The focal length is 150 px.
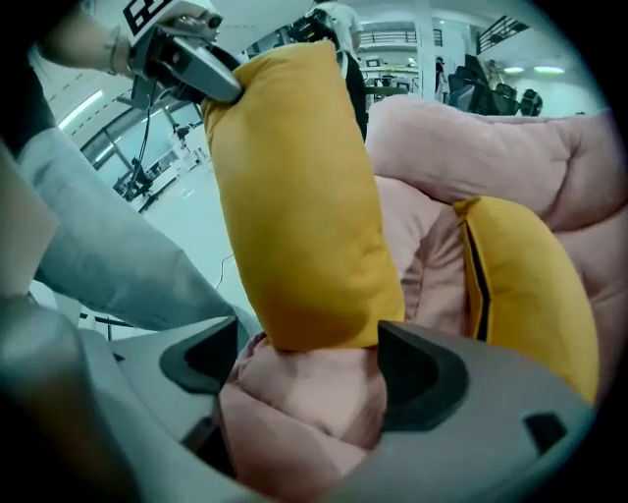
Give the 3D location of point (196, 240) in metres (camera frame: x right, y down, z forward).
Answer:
(-1.011, -0.087, 1.163)

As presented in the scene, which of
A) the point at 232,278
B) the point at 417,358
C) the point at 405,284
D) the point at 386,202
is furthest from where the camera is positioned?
the point at 232,278

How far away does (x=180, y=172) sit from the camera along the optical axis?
259.2 cm

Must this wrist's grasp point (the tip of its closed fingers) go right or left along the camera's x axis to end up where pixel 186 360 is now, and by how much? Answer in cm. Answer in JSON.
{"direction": "left", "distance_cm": 3.7}

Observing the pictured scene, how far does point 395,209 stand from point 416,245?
0.065m

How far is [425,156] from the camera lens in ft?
0.590

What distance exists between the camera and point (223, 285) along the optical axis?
2.760ft

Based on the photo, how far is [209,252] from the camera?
3.404 ft

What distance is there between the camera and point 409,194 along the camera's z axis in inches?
8.49

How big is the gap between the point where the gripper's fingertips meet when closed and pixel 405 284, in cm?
16.9

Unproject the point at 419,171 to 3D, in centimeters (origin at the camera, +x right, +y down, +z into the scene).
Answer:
(19.0, -13.3, 19.8)

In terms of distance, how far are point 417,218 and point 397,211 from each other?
1.41 inches

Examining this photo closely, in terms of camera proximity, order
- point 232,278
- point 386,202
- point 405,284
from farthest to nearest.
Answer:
point 232,278 > point 386,202 > point 405,284

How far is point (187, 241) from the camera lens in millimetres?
1194

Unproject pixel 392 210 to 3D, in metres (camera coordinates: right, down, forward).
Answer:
(0.136, -0.063, 0.214)

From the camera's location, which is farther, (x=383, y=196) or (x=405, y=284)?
(x=383, y=196)

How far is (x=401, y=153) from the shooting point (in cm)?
20.3

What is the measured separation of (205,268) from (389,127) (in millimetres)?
1226

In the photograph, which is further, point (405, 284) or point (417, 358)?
point (405, 284)

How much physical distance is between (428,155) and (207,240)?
1.421 m

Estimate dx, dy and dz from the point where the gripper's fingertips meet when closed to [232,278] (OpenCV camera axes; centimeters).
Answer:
(-46.4, 12.7, 74.9)

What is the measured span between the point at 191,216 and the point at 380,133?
187.2cm

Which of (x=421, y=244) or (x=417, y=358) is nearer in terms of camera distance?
(x=417, y=358)

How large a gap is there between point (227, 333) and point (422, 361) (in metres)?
0.092

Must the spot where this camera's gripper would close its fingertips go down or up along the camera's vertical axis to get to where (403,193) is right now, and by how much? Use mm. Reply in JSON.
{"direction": "up", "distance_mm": 150}

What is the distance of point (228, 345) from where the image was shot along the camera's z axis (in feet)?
0.221

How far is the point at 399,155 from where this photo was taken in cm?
20.6
